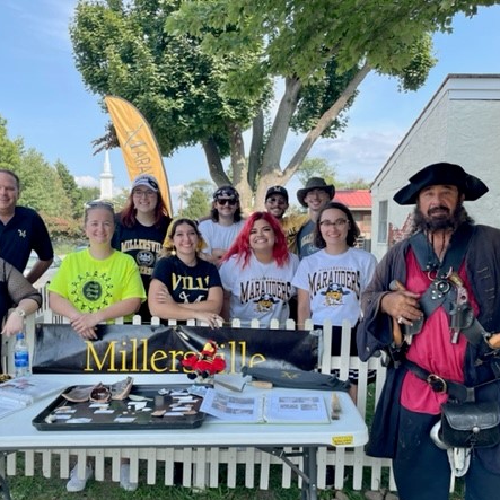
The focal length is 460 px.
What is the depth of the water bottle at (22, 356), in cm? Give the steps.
Endpoints: (21, 332), (21, 376)
Actual size ≈ 26.6 cm
Size in the image = 376 − 332 = 44 px
Depth = focal length × actual size ÷ size in the image = 460 × 26.6 ÷ 44 = 278.1 cm
